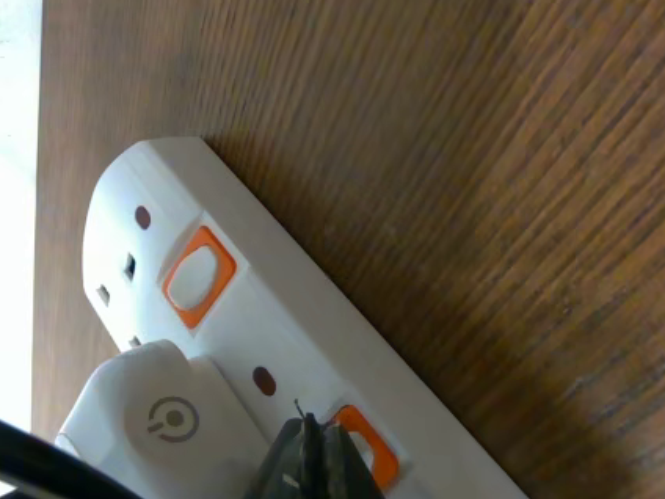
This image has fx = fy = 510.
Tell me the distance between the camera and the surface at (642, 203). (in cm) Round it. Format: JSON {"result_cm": 7}
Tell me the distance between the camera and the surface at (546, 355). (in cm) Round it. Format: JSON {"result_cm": 9}
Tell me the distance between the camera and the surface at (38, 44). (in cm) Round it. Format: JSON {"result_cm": 21}
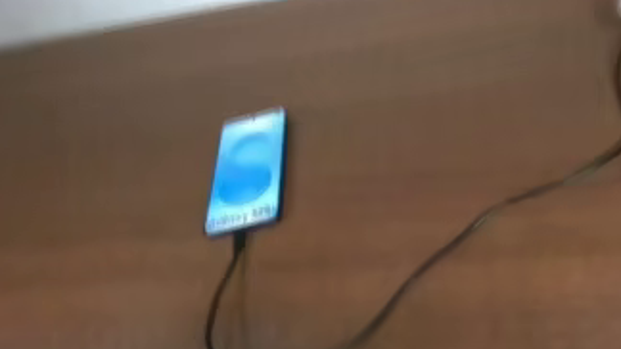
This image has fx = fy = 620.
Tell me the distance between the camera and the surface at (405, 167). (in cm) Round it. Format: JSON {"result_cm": 57}
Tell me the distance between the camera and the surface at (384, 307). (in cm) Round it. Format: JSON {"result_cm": 47}
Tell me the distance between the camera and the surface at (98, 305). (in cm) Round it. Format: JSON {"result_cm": 58}
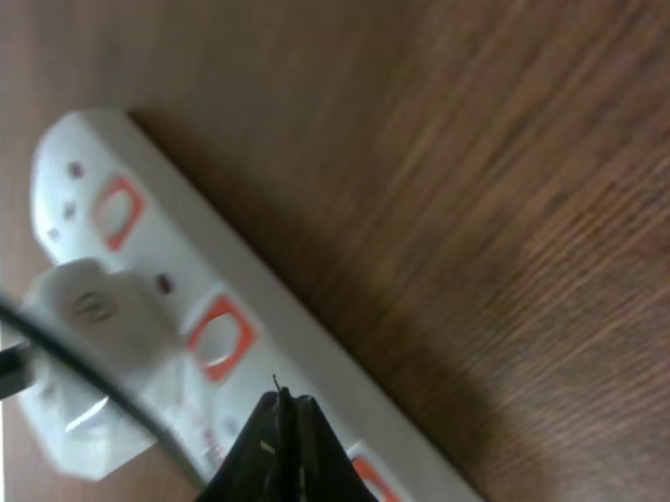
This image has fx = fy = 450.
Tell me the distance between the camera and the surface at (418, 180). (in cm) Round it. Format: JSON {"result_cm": 10}
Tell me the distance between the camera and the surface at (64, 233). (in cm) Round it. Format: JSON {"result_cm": 16}
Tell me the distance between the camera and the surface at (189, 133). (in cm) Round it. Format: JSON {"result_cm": 14}
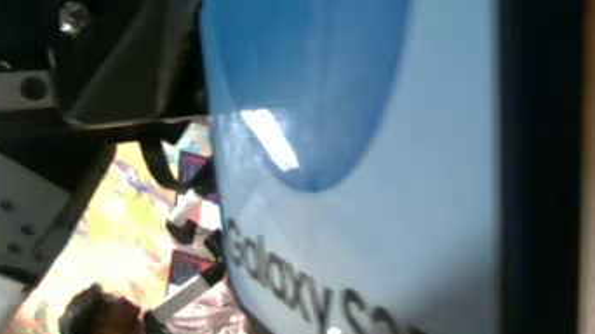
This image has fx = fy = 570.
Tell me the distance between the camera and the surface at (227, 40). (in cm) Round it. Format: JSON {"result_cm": 8}
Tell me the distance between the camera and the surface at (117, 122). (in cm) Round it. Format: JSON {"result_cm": 13}
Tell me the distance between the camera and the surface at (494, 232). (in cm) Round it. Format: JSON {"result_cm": 4}
